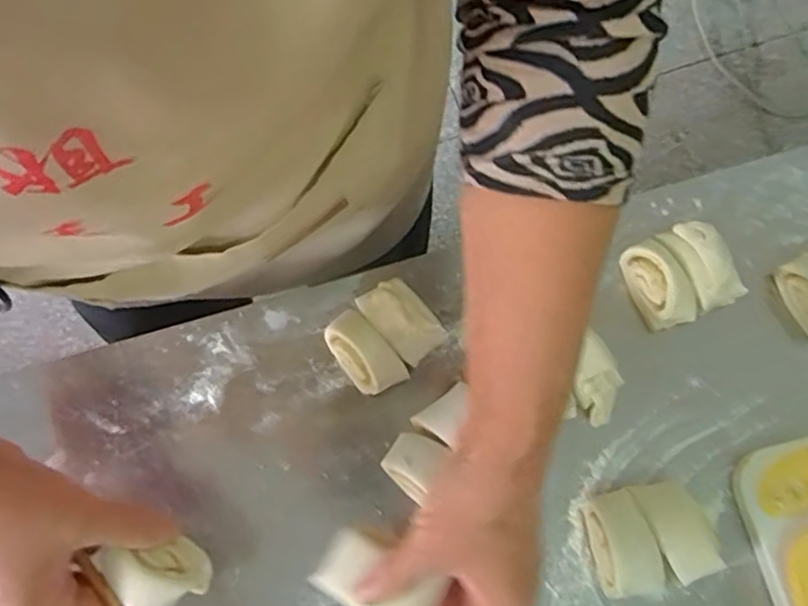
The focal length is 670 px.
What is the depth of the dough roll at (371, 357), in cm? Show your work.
Endpoints: (335, 318), (390, 387)
Real size ≈ 6.6 cm
Apparent size = √((390 − 335)² + (387 − 318)²) = 88 px
Distance = focal length × real size ÷ apparent size = 670 × 6.6 ÷ 88 = 50.2 cm
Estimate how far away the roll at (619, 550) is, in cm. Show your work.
Endpoints: (610, 492), (636, 595)
Real size ≈ 7.6 cm
Apparent size = √((636 − 610)² + (595 − 492)²) = 106 px
Distance = focal length × real size ÷ apparent size = 670 × 7.6 ÷ 106 = 48.0 cm
